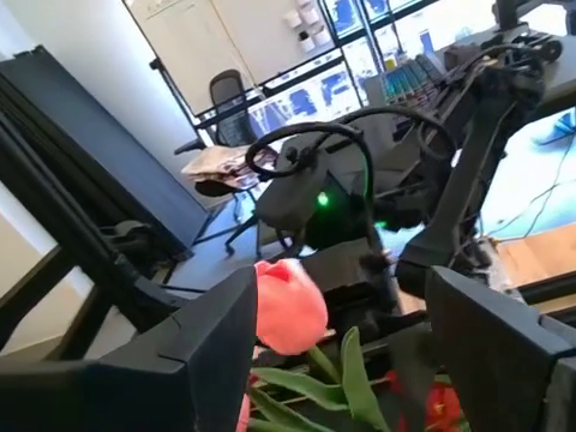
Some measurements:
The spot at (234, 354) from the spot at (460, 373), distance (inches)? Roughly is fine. ~2 in
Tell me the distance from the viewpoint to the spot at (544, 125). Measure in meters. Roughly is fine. ~2.39 m
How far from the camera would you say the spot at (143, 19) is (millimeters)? ~2720 mm
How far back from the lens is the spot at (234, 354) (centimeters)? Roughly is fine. ~8 cm
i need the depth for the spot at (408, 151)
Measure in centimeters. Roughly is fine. ~38 cm
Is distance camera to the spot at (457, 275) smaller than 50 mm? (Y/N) N
